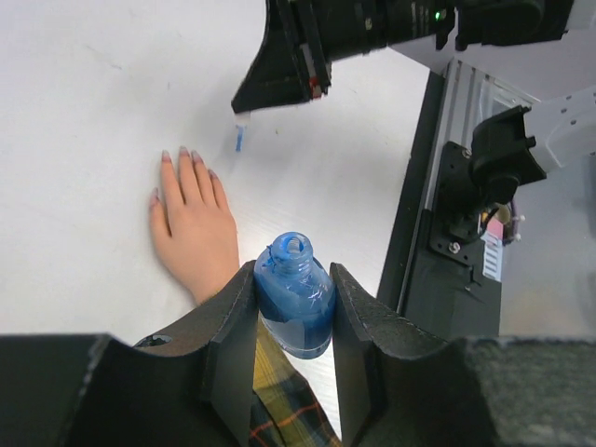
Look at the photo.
The estimated depth of the open blue polish bottle at <296, 305> from the camera is 115 mm.
Seen from the camera, the spot at pixel <96, 207> lies at a depth of 388 mm.
The spot at pixel <564, 70> lies at roughly 623 mm from the camera.
In camera coordinates, the spot at pixel <533, 258> has a depth of 527 mm.
